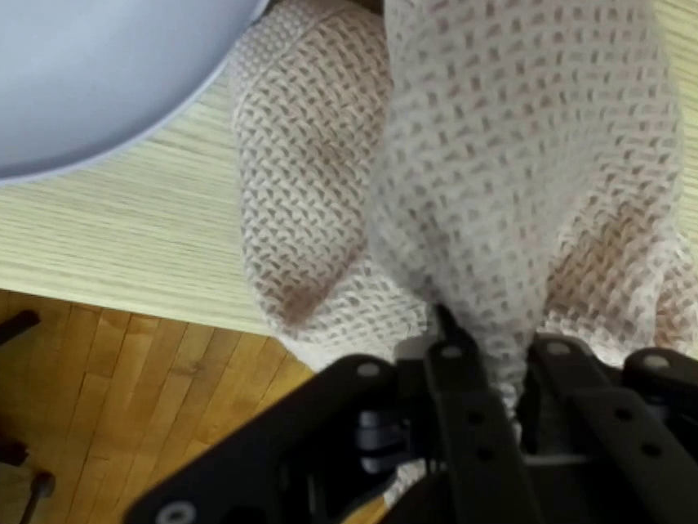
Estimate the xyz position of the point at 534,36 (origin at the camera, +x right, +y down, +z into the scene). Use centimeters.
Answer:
(4.0, -4.9, 12.8)

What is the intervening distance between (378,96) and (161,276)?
0.479ft

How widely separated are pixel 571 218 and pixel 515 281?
1.08 inches

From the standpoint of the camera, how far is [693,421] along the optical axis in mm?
112

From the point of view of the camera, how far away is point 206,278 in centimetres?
27.5

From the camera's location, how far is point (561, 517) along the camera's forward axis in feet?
0.27

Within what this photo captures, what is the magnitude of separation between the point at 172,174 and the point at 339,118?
93 millimetres

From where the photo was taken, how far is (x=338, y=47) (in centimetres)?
17.4

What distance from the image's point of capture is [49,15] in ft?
0.64

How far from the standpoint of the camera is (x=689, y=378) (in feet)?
0.37

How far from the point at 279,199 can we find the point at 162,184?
0.285 ft

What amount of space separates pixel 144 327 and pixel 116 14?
1.18 m

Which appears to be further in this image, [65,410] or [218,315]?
[65,410]

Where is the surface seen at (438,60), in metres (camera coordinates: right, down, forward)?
(0.020, -0.044, 0.130)

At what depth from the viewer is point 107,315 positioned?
1266 millimetres

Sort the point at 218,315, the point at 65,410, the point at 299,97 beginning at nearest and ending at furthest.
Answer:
1. the point at 299,97
2. the point at 218,315
3. the point at 65,410

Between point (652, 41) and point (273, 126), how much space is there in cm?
10.1

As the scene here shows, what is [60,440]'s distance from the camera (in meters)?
1.53

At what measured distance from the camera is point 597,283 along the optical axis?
0.15 meters

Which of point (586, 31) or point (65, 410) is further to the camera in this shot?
point (65, 410)

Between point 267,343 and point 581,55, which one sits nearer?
point 581,55

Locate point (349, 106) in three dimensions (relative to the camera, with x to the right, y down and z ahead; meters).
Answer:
(0.000, -0.046, 0.175)

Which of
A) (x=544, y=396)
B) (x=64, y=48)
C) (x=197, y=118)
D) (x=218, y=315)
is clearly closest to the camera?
(x=544, y=396)
